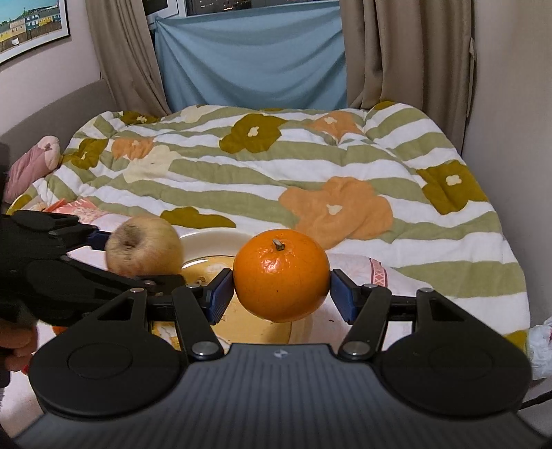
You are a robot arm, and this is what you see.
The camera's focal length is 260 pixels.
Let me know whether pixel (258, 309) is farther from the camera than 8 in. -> No
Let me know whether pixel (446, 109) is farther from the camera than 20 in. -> Yes
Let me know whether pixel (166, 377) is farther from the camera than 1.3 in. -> Yes
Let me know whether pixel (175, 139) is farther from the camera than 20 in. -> Yes
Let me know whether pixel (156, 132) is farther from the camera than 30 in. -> Yes
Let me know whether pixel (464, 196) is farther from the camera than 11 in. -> Yes
